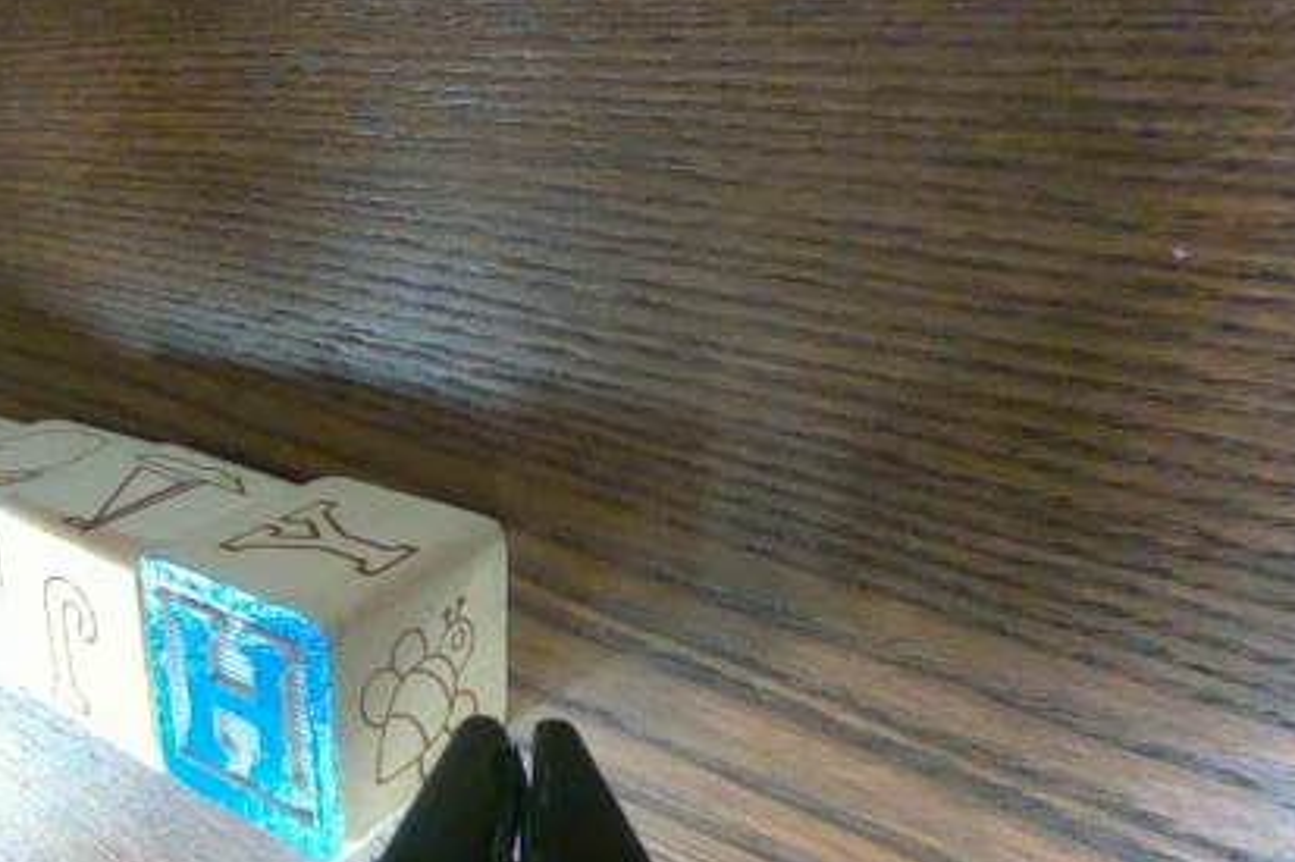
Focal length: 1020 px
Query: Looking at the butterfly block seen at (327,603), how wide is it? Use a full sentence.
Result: For the butterfly block seen at (327,603), the width is 4.2 cm.
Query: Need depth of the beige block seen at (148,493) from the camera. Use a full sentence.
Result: The beige block seen at (148,493) lies at roughly 13.6 cm from the camera.
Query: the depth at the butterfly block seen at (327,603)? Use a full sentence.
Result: The camera depth at the butterfly block seen at (327,603) is 10.5 cm.
